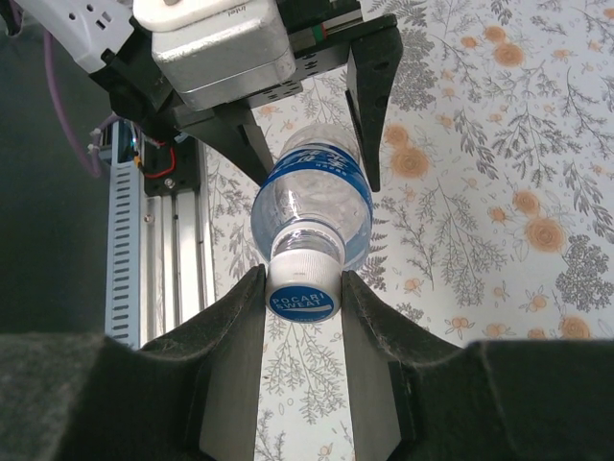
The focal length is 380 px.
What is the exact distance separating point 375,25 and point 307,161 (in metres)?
0.065

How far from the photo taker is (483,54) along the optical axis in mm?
519

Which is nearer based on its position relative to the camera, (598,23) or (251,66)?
(251,66)

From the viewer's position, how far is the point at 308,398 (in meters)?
0.384

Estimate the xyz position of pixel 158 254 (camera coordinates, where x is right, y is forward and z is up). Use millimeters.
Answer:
(-180, 452, -31)

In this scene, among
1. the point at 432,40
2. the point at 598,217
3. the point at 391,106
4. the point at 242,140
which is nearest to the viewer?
the point at 242,140

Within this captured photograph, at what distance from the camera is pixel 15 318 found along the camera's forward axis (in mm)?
439

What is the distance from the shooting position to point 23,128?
21.17 inches

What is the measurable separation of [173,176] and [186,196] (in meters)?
0.031

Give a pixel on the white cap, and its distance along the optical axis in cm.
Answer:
(304, 289), 13.6 cm

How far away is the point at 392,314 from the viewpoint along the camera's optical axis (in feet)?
0.319

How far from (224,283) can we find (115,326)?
0.132 meters

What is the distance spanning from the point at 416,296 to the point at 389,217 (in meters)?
0.096

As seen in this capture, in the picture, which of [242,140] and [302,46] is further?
[242,140]

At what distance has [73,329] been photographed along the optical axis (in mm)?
429

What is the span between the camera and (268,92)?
22.8 cm

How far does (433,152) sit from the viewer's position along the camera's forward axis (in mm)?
471

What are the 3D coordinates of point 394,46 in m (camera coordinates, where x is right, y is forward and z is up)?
(0.038, 0.165, 0.080)
